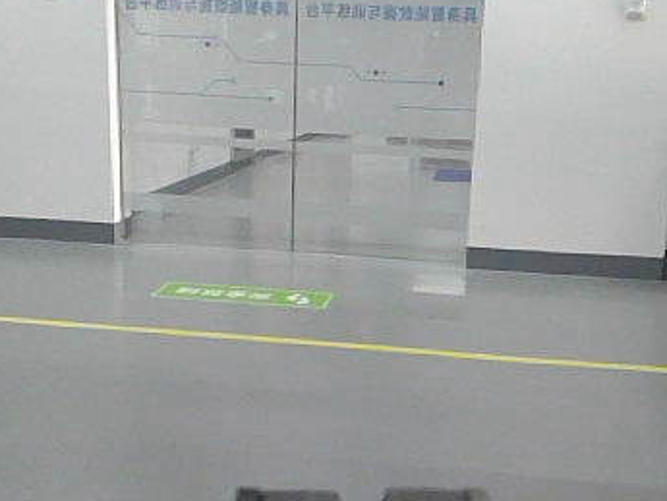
Of the point at (430, 407) and the point at (149, 453), which has the smaller depth?
The point at (149, 453)
What's the camera's distance to the point at (526, 331)?
3.65m
So how far away from us is the point at (68, 385) in this picture?
2.91m
The point at (548, 82) — depth?
4.53m
How far away from the viewer does the point at (548, 33) sit?
4.50m
For this image, determine the depth of the point at (190, 451).
2.46m
